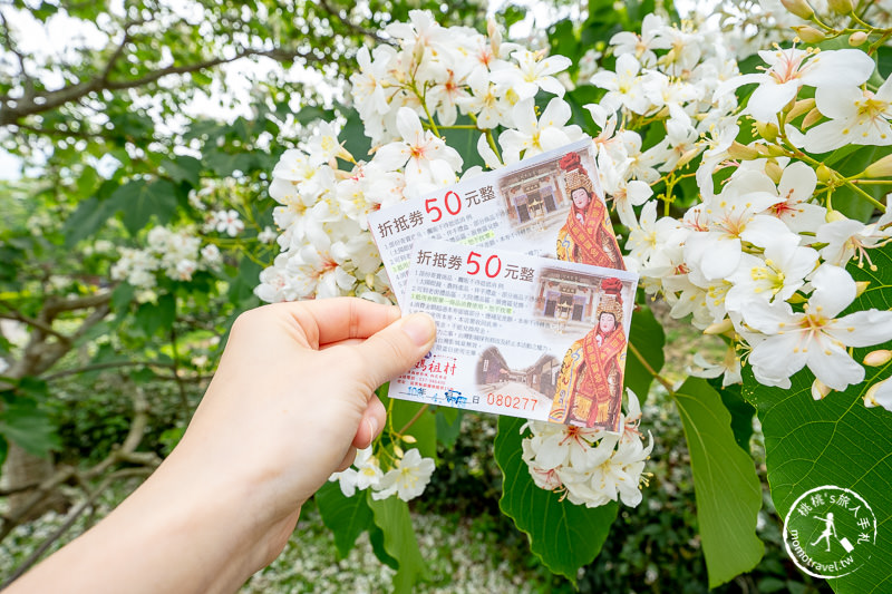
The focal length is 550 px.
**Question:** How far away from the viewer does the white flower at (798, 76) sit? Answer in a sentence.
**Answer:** It's roughly 18.5 cm from the lens.

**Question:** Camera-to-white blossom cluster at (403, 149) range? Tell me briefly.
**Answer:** Depth: 23.4 cm.

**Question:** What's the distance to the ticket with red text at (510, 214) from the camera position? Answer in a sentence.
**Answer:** It's roughly 22.4 cm from the lens.

